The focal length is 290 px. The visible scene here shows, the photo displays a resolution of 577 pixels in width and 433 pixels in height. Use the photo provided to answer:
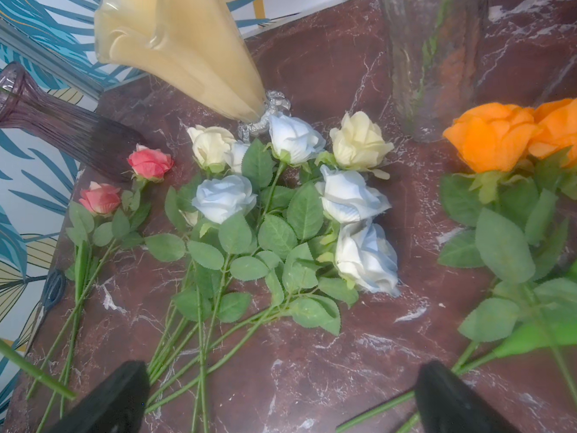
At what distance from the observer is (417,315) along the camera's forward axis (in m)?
0.300

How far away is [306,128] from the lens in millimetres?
335

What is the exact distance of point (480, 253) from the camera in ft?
0.937

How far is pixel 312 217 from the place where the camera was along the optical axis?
1.082 ft

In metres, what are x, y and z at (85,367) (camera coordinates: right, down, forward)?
(-0.343, 0.237, 0.484)

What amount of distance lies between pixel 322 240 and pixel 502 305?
16.6 cm

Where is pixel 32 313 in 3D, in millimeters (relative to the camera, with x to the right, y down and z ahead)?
(-576, 203, 638)

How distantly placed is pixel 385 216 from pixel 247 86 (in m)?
0.220

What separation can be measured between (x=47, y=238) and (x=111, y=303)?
0.321 m

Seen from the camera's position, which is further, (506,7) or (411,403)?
(506,7)

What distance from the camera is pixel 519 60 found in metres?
0.319

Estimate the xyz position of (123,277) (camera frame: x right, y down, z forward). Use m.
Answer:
(-0.292, 0.099, 0.504)

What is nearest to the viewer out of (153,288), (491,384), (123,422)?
(123,422)

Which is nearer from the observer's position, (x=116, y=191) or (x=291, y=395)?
(x=291, y=395)

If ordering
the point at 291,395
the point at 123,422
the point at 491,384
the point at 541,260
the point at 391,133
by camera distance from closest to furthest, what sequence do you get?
the point at 123,422 < the point at 541,260 < the point at 491,384 < the point at 291,395 < the point at 391,133

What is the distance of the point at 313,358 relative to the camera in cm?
33.2

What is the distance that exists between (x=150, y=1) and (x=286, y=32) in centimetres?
24.0

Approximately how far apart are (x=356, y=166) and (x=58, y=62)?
76.3cm

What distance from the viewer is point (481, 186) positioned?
0.266m

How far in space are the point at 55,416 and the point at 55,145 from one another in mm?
423

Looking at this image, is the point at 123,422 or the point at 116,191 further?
the point at 116,191

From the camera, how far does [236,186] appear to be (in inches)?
13.96

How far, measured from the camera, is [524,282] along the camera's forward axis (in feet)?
0.832
